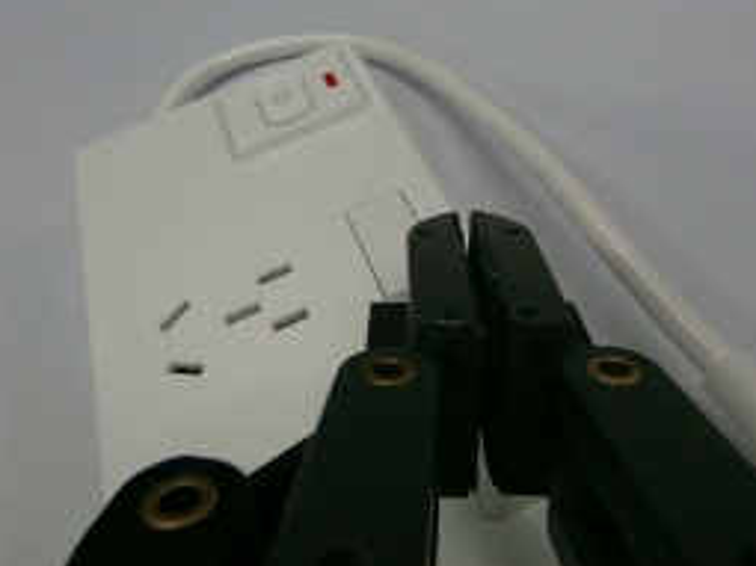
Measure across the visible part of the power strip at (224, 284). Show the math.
Real size ≈ 8.2 cm
Opposite edges: (91, 340), (439, 195)
Size in the image = √((439 − 91)² + (340 − 195)²) = 377 px
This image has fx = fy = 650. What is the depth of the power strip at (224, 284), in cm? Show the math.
Depth = focal length × real size / size in the image = 650 × 8.2 / 377 = 14.1 cm
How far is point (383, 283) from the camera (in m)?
0.134
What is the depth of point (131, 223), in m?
0.157
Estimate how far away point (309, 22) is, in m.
0.239
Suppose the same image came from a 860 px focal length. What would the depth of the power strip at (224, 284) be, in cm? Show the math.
Depth = focal length × real size / size in the image = 860 × 8.2 / 377 = 18.7 cm
